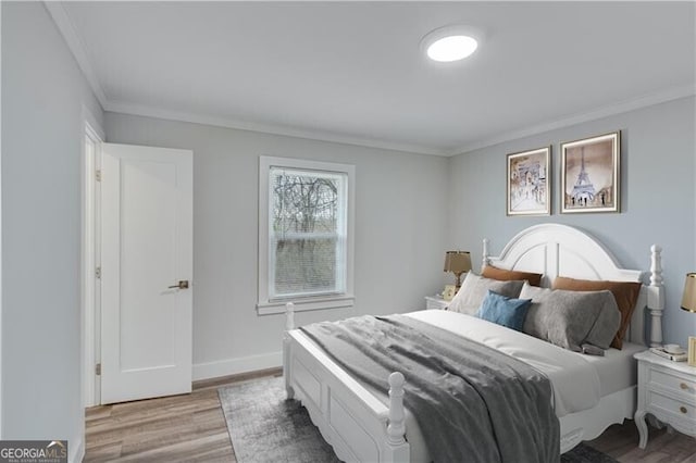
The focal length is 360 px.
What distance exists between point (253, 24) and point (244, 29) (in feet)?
0.27

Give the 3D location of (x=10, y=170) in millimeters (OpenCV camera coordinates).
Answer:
(-1230, -224, 1321)

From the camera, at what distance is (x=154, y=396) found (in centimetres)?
303

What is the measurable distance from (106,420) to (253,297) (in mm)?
1480

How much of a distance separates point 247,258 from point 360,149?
176 centimetres

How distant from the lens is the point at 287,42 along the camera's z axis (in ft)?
6.67

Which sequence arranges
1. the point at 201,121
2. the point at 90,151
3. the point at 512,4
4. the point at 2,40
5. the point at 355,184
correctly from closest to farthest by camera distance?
1. the point at 2,40
2. the point at 512,4
3. the point at 90,151
4. the point at 201,121
5. the point at 355,184

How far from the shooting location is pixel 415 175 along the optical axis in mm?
4535

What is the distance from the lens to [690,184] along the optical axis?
2592 mm

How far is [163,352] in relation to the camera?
3080 mm

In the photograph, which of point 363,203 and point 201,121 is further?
point 363,203

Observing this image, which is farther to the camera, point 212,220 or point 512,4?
point 212,220

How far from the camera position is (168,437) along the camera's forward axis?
98.1 inches

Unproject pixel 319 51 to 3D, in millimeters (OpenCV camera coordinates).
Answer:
(-169, -1058, 2133)

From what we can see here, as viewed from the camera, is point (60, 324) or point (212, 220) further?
point (212, 220)

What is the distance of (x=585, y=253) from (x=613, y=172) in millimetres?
707

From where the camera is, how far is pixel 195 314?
3.39 metres

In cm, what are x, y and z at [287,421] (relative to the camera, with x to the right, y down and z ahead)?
(-44, 139, 266)

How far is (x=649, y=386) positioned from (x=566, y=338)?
0.58 metres

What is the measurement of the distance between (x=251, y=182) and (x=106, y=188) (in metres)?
1.22

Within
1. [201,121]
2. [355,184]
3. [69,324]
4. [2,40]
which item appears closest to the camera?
[2,40]

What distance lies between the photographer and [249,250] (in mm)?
3623

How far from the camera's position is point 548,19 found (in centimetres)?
179
